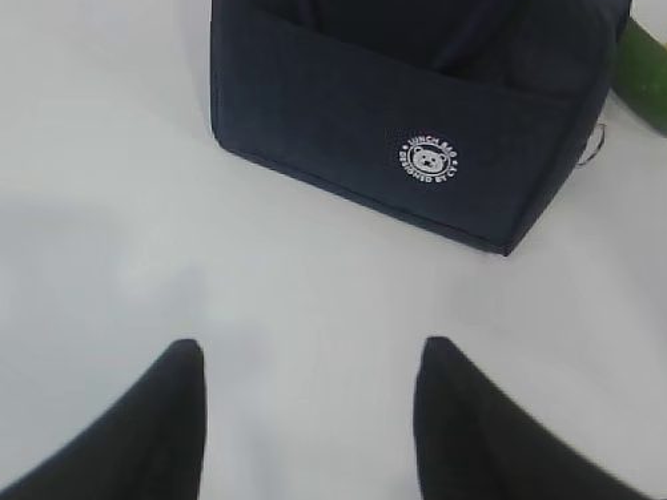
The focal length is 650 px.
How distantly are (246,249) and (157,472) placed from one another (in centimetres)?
32.7

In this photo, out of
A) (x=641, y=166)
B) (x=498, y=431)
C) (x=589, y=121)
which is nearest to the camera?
(x=498, y=431)

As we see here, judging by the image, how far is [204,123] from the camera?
0.466m

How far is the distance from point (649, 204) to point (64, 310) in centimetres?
38.9

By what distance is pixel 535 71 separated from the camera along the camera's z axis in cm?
32.2

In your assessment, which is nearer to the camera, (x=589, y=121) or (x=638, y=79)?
(x=589, y=121)

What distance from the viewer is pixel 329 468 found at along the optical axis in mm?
342

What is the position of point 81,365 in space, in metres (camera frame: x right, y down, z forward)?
(-0.138, 0.063, 0.357)

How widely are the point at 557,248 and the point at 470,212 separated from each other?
0.243 feet

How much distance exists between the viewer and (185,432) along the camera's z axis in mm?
102

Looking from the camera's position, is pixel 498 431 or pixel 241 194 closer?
pixel 498 431

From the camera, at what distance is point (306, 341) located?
1.248 ft

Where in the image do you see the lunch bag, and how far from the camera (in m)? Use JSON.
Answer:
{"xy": [405, 63], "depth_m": 0.341}

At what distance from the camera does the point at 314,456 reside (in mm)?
345

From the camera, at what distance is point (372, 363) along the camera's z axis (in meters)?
0.377

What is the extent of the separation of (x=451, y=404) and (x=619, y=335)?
34.5cm

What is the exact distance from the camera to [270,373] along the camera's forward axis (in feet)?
1.204

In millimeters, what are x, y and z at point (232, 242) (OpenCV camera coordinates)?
(-64, -5, 412)

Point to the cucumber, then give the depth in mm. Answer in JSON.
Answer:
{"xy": [658, 80], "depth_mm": 491}
